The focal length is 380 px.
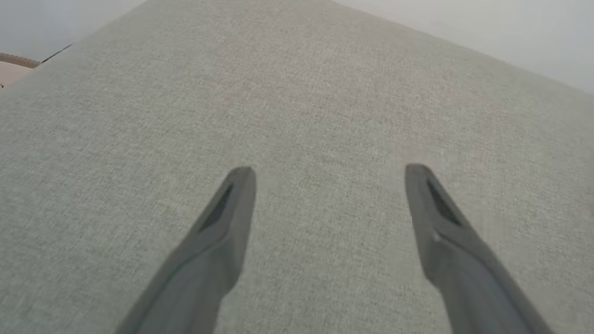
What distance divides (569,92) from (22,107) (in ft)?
1.63

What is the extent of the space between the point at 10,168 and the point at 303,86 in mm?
199

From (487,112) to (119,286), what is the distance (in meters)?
0.30

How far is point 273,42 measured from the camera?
35.3cm

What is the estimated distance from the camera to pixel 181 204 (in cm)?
22.7

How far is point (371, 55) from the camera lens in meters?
0.36

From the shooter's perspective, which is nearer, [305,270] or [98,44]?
[305,270]

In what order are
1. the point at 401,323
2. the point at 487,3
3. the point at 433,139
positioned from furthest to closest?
the point at 487,3
the point at 433,139
the point at 401,323

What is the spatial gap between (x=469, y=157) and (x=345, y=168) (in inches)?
4.04

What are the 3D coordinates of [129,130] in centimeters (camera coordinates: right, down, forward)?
(-10.9, -2.4, 25.5)

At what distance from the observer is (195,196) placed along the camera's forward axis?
0.758 feet

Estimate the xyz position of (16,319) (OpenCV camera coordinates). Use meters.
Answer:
(-0.123, 0.066, 0.182)

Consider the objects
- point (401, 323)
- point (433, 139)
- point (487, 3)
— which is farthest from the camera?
point (487, 3)

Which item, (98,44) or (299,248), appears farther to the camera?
(98,44)

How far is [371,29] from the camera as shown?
40.7 centimetres

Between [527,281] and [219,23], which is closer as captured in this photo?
[527,281]

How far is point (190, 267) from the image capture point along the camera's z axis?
0.08 metres

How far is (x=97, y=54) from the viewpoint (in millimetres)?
305

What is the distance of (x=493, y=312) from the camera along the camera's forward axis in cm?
6.2

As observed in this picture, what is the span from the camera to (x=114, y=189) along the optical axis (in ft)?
0.74

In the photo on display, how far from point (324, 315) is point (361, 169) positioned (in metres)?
0.10

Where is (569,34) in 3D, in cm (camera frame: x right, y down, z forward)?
(43.8, -21.1, 53.5)

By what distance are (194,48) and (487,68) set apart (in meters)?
0.31
